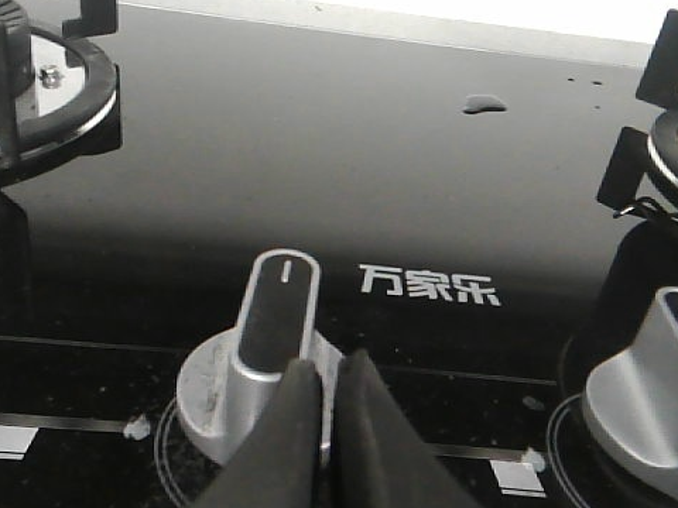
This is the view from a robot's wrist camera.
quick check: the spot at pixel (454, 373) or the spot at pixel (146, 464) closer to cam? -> spot at pixel (146, 464)
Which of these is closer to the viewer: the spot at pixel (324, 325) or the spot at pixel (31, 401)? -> spot at pixel (31, 401)
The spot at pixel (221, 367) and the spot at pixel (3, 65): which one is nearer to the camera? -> spot at pixel (221, 367)
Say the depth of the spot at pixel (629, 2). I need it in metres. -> 0.545
